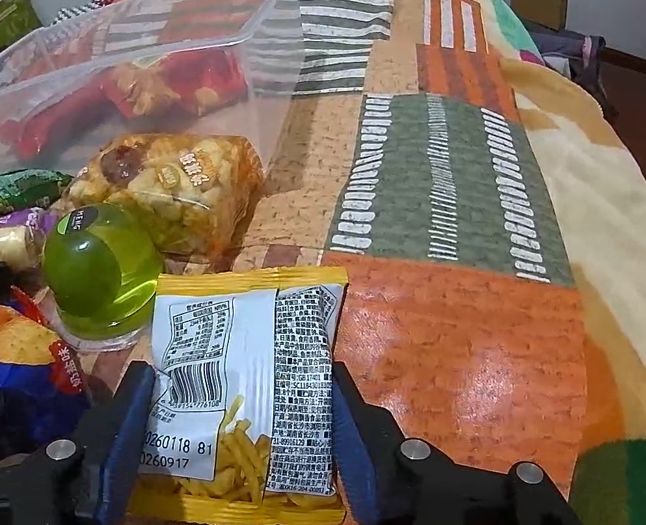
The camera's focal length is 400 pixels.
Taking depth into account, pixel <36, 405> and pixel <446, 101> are 24.0 cm apart.
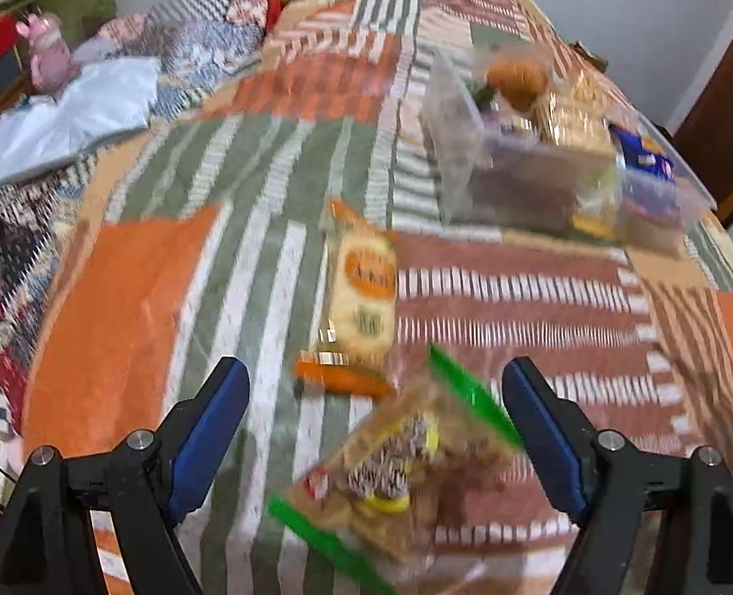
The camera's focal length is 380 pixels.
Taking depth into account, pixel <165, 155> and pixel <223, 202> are 10.5 cm apart.
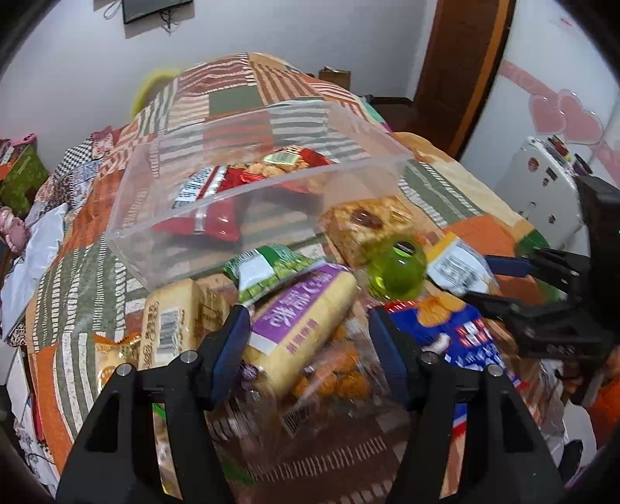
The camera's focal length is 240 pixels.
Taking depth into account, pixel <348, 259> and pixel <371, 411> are 11.6 cm apart.
